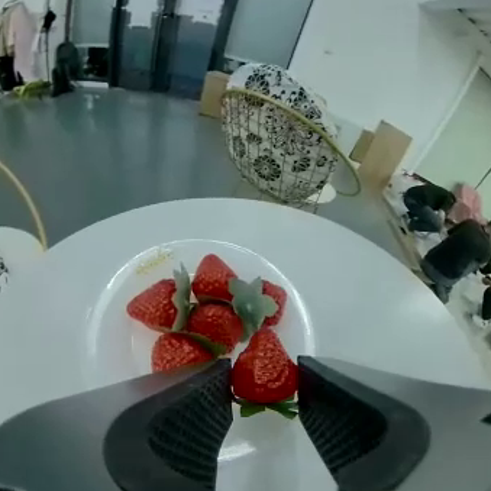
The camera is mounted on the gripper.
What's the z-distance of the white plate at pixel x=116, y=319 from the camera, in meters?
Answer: That's 0.126 m.
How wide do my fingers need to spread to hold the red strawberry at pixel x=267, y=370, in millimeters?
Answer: That'd be about 29 mm.
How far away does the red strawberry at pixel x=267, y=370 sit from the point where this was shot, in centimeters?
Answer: Its depth is about 9.2 cm.
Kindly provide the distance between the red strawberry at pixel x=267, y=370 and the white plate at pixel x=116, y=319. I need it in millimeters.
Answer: They're about 104 mm apart.
